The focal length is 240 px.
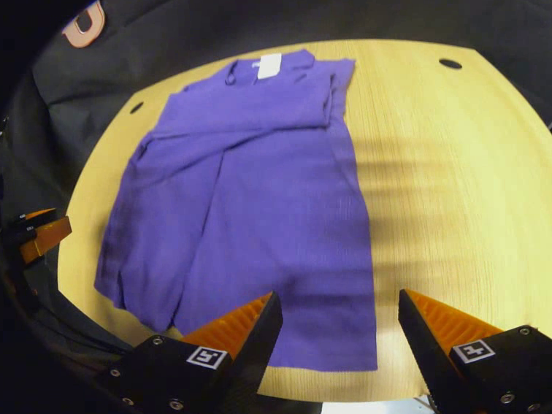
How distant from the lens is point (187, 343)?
0.272 ft

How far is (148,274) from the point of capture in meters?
0.251

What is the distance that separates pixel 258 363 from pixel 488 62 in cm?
73.8

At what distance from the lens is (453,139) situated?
9.08 inches

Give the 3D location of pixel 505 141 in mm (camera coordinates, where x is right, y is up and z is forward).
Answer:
(317, 110, 202)

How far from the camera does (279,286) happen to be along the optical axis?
0.695 ft

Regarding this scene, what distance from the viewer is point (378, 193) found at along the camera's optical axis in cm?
23.1

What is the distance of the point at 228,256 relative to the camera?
239 millimetres

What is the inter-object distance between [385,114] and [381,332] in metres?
0.309

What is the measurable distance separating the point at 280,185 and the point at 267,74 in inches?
12.46

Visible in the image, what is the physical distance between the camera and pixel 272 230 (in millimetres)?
238

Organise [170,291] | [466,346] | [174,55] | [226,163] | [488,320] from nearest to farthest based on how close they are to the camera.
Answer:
[466,346]
[488,320]
[170,291]
[226,163]
[174,55]

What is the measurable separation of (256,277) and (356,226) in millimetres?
113

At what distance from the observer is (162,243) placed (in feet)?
0.873

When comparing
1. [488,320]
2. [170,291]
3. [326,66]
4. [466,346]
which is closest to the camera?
[466,346]

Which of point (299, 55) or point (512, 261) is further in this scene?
point (299, 55)

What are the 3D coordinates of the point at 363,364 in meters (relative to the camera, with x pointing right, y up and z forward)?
(0.067, -0.165, 0.159)

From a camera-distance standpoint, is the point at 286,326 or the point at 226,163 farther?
the point at 226,163

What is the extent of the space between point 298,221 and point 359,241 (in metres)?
0.065

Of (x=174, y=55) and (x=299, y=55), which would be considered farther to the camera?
(x=174, y=55)

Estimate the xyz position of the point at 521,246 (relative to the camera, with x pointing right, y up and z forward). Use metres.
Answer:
(0.258, -0.053, 0.145)

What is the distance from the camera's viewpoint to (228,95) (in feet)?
1.299

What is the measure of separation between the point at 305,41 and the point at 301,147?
0.441 m
